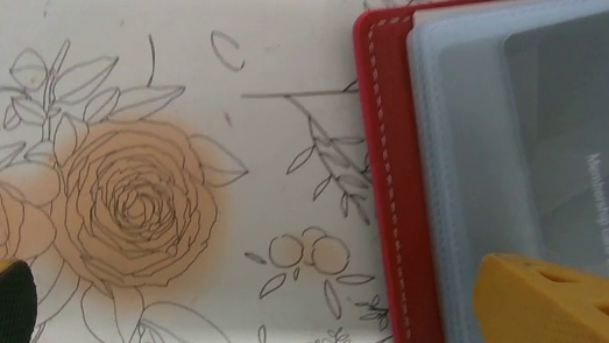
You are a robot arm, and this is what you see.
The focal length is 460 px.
Q1. Tell me the horizontal and vertical moves to align the end effector with the dark red card holder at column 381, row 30. [centimetres] Roughly is fine.
A1. Roughly 3 centimeters to the right and 4 centimeters up.

Q2. Distance of the dark red card holder from the lens? [centimetres] Roughly is fine.
A2. It's 10 centimeters away.

